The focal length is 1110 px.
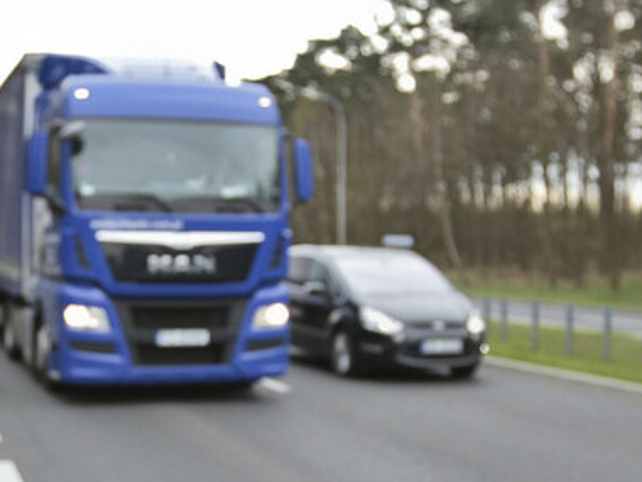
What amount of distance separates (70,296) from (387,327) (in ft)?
14.3

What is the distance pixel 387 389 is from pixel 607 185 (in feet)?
82.1

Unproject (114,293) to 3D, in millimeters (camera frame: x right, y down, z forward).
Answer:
(-2054, 522, 10876)

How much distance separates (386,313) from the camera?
1396 centimetres

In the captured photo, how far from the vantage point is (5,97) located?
14.6 m

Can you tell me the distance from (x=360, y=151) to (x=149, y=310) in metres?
42.5

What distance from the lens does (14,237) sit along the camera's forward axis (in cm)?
1342

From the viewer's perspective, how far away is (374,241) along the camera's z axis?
53912 mm

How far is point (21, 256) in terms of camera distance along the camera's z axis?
12.9 metres

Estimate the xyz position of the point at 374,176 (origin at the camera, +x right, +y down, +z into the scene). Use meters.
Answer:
(2.15, -2.94, 52.27)

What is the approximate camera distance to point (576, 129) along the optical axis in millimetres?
38308

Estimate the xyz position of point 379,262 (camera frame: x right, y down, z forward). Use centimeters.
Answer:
(70, 29, 1541)

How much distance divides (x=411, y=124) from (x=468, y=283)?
7.41m

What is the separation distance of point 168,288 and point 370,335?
11.7 ft

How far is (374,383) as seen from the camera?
45.6 ft

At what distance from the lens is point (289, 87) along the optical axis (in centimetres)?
5688

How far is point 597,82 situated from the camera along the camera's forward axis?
3725 centimetres

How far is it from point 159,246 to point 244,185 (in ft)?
4.34
